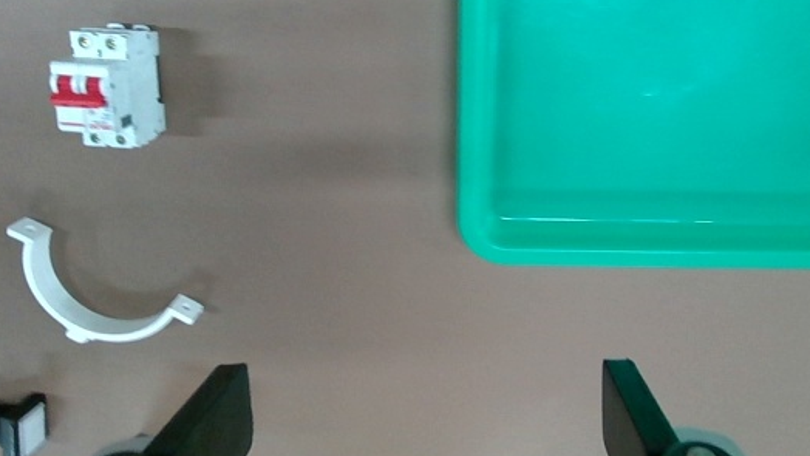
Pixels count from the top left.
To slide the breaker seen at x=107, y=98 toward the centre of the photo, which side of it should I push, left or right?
left
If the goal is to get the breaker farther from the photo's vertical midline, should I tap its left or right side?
right
